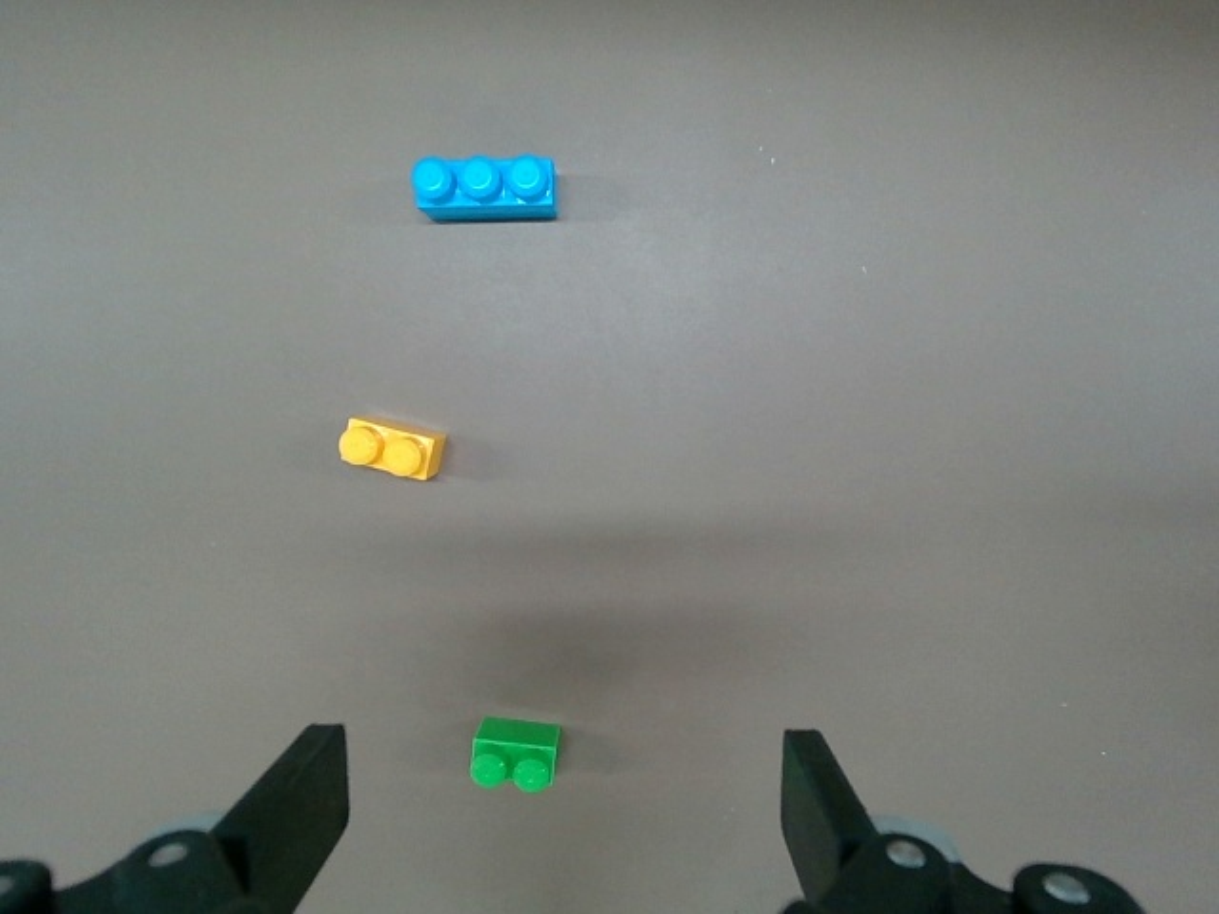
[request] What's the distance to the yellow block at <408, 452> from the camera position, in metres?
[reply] ~0.515 m
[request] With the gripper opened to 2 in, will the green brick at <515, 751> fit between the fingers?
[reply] No
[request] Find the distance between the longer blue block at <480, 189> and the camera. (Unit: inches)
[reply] ~19.2 in
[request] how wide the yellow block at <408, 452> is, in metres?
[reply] ~0.036 m
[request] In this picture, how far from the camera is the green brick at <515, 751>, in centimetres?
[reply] ~54.7 cm
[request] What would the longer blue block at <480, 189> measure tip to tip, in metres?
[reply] ~0.093 m
